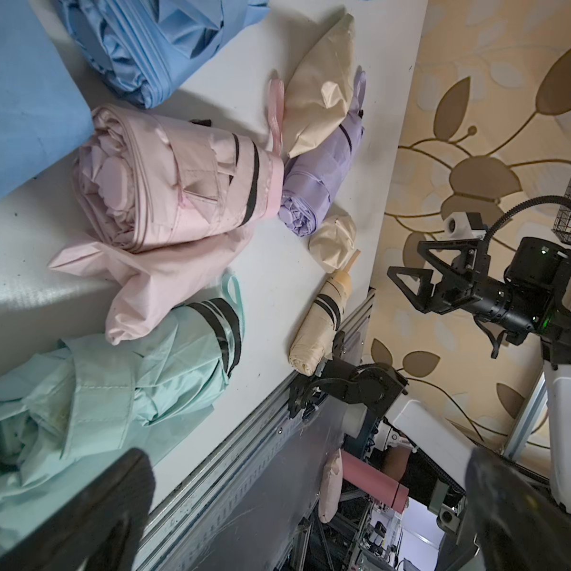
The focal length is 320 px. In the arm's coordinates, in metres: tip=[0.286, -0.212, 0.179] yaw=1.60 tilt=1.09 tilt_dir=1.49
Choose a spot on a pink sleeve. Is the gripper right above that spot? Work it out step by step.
Pink sleeve: at (159, 276)
Spot straight below the gripper: (20, 305)
Error right in the picture ≈ 0.038 m
Error up in the picture ≈ 0.012 m
Picture right, in the arm's axes = (cos(yaw), sin(yaw)) = (cos(1.60), sin(1.60)) = (-0.029, 1.000)
Picture up, in the arm's axes = (-sin(yaw), cos(yaw)) = (-1.000, -0.029)
Move = error right · picture right + error up · picture up = 0.038 · (-0.029, 1.000) + 0.012 · (-1.000, -0.029) = (-0.013, 0.038) m
Goal = tip + move = (0.286, -0.212) + (-0.013, 0.038) = (0.273, -0.174) m
Distance to move = √((-0.013)² + 0.038²) = 0.040 m
Lined up (within 0.02 m)? 0.040 ≥ 0.02, so no
